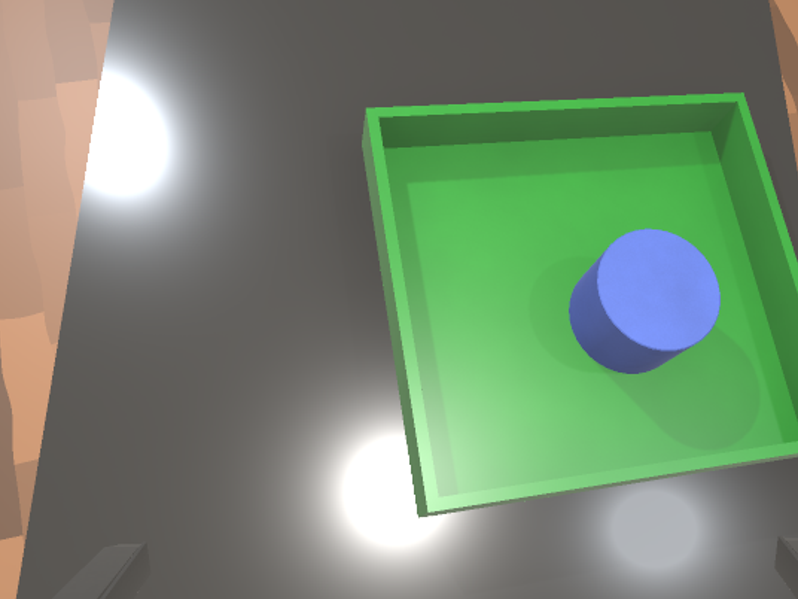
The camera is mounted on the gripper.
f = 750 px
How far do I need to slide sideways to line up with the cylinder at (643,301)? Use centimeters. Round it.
8 cm to the right

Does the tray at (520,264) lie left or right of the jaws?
right

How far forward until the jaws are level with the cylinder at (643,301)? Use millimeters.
220 mm

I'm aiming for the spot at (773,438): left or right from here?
right

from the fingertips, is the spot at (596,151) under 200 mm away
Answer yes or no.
no

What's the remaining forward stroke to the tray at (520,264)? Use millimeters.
265 mm

